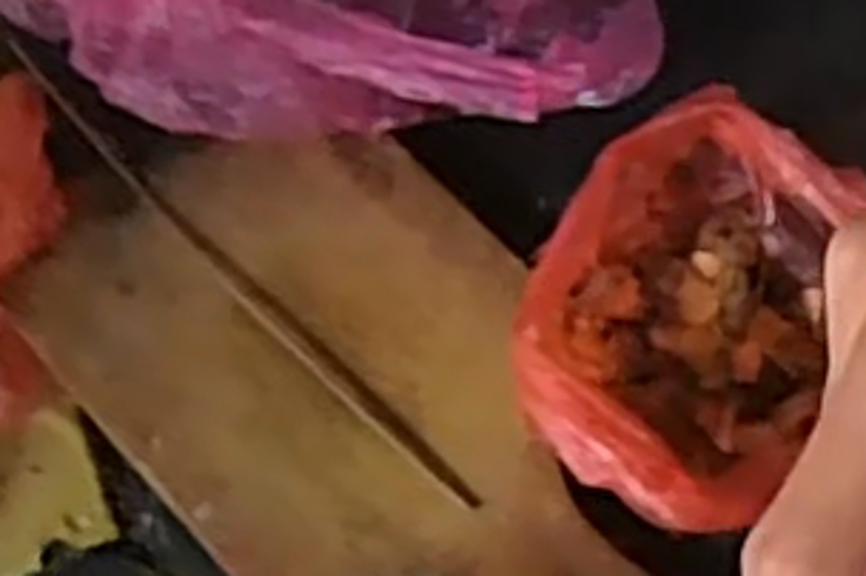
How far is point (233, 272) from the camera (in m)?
0.730
